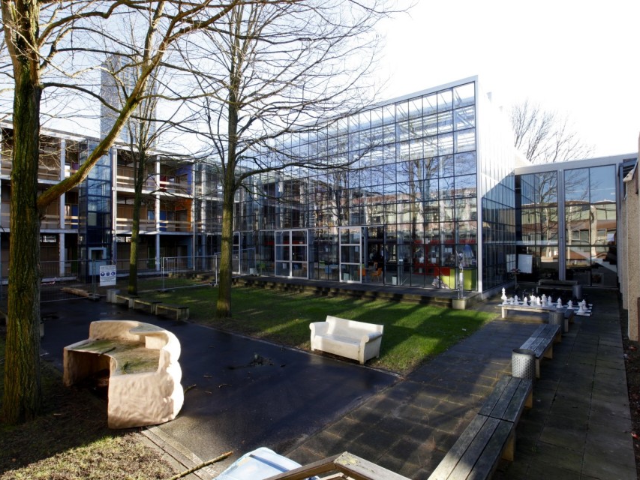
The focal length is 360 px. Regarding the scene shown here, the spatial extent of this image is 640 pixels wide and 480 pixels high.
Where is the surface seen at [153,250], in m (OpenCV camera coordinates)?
(-14.41, 0.88, 31.78)

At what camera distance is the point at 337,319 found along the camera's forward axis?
27.8ft

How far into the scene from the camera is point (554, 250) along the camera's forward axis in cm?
2041

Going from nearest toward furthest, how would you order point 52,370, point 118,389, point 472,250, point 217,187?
point 118,389
point 52,370
point 472,250
point 217,187

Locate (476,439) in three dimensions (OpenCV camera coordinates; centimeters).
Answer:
(162, 206, 371)

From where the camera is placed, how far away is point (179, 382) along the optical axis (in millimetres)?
5450

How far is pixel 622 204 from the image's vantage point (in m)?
16.1

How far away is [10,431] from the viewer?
4655 millimetres

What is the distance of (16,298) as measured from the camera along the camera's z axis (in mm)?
4904

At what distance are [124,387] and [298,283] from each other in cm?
1444

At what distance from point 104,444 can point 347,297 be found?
1254 centimetres

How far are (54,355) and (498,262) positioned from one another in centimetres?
1803

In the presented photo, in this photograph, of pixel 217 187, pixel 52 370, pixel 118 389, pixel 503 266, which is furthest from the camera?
pixel 217 187

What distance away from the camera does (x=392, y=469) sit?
3.88 m

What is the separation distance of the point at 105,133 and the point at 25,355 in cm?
1323

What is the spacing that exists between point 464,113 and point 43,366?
16976 mm

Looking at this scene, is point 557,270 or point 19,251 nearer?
point 19,251

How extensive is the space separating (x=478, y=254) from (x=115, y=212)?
24.5 meters

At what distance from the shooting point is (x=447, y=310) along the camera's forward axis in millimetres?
13343

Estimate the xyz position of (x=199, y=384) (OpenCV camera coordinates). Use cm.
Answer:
(-214, 256, 649)

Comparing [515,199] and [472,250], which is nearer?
[472,250]

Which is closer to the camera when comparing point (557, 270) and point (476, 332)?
point (476, 332)

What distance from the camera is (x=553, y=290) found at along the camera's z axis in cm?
1719
